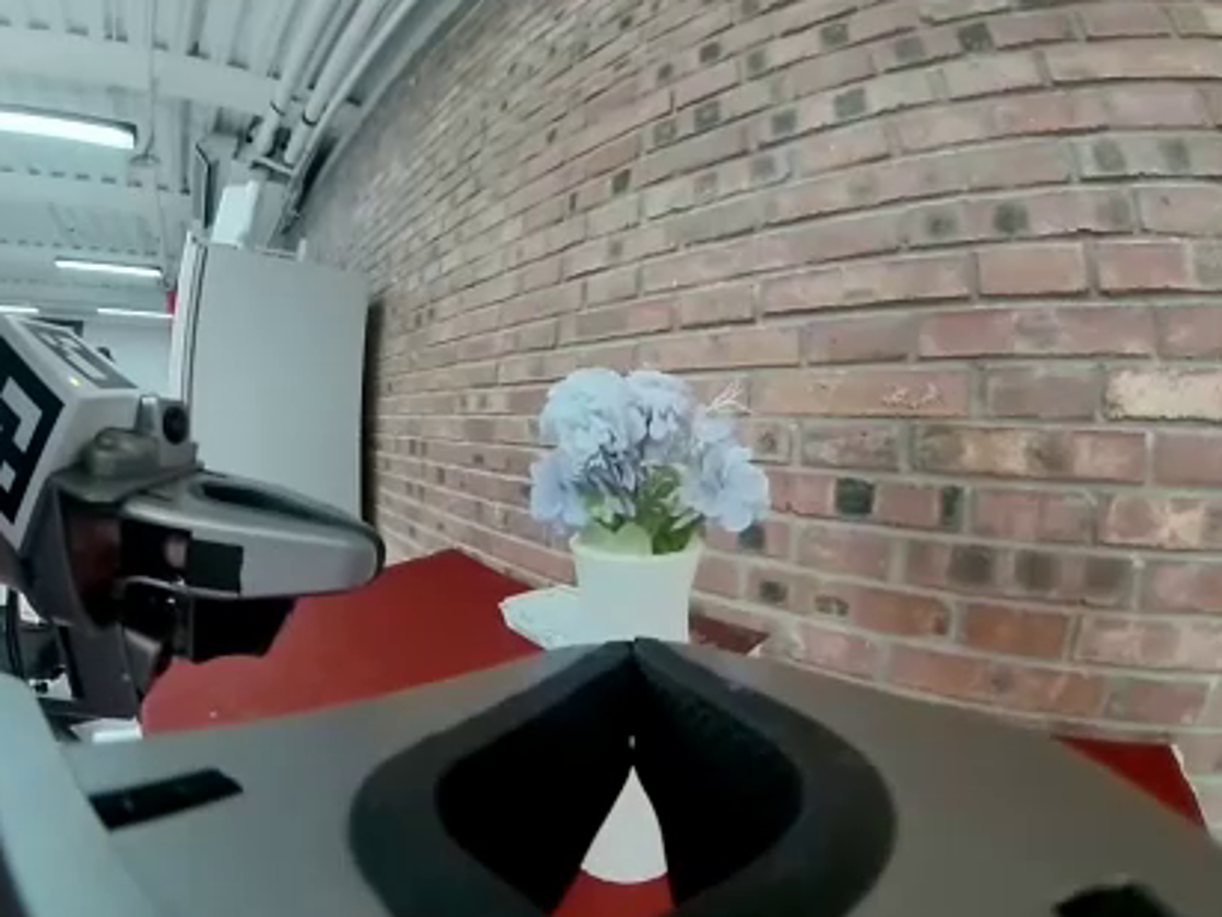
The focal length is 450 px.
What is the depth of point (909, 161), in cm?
40.2
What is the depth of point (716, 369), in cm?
56.5
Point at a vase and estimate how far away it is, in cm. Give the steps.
Position in the image: (630, 595)
Edge pixels: (577, 587), (690, 593)
Size in pixels = sqrt((690 - 577)**2 + (593 - 587)**2) = 113 px
Physical size ~ 6.4 cm
Depth = focal length * physical size / size in pixels = 450 * 6.4 / 113 = 25.5 cm
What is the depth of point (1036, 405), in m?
0.337
